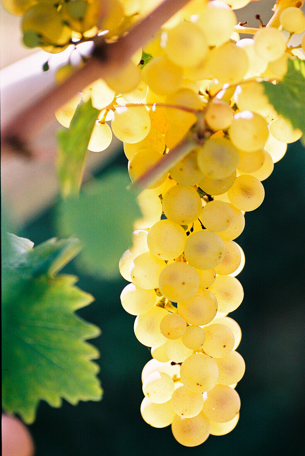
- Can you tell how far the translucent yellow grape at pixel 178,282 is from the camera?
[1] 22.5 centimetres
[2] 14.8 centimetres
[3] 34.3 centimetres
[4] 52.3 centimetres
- 1
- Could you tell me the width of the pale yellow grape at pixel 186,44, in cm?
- 1.5 centimetres
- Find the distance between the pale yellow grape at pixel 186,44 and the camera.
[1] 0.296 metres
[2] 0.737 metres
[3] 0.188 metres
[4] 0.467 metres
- 3
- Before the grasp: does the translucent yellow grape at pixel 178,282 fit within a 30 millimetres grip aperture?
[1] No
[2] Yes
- 2
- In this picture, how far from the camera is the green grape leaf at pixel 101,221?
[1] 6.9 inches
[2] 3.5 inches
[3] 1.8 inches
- 1
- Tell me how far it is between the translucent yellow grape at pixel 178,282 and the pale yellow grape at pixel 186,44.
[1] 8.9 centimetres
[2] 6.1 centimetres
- 1
